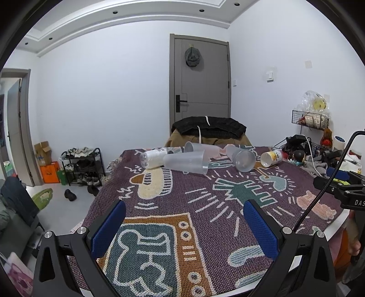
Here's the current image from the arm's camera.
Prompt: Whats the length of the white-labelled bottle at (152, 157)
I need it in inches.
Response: Approximately 3.9 in.

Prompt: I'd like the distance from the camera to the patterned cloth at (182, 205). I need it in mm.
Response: Approximately 331 mm.

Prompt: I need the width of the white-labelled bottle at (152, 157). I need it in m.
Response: Approximately 0.068 m.

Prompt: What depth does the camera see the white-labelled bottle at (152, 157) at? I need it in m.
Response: Approximately 0.510 m.

